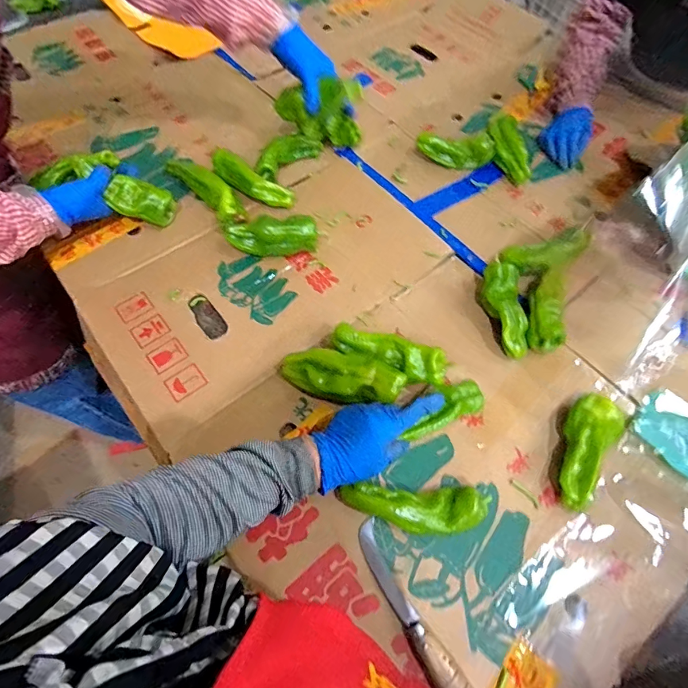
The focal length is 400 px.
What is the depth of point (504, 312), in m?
0.566
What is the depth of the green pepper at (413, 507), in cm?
46.5
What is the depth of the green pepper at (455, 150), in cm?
74.8
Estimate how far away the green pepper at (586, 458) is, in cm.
50.6
